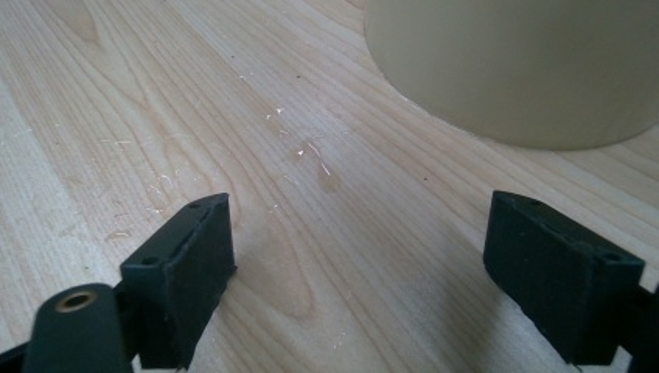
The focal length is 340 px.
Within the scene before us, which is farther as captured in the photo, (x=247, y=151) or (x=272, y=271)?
(x=247, y=151)

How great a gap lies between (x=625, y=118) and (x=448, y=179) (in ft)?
0.192

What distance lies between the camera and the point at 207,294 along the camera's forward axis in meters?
0.073

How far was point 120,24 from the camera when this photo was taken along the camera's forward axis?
0.519 ft

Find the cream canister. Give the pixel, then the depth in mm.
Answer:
(529, 70), 96 mm

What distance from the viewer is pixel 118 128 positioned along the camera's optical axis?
128 millimetres

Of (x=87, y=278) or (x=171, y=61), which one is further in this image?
(x=171, y=61)

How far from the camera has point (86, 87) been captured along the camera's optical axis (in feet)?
0.453

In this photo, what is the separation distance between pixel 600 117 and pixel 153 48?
0.175 meters

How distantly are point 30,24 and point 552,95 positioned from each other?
221 millimetres

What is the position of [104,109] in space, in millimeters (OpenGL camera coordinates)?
(-88, 31, -132)

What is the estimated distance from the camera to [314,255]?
0.103 metres

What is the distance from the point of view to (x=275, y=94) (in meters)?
0.136

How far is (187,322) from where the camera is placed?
0.064 metres

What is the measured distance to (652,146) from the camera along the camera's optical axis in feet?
0.398

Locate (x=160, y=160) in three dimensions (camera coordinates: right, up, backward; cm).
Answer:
(-6.0, 1.0, -12.0)

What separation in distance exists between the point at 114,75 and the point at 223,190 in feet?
0.255

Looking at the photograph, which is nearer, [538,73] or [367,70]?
[538,73]
